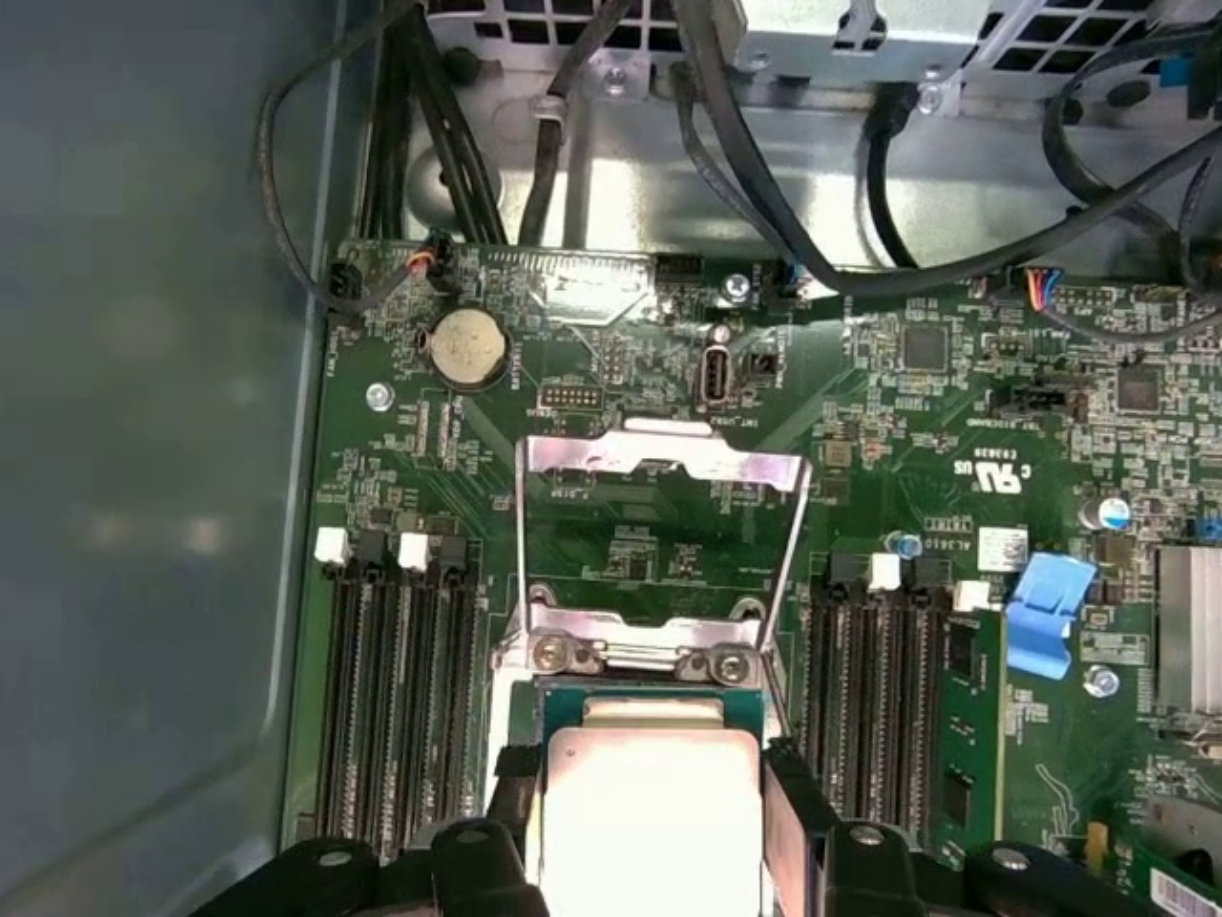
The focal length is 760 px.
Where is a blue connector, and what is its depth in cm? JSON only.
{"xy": [1054, 583], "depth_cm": 19.2}
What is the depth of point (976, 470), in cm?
20.1
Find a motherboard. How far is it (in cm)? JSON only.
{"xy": [995, 453], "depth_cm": 20.1}
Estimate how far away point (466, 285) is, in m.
0.21
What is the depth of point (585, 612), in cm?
19.6
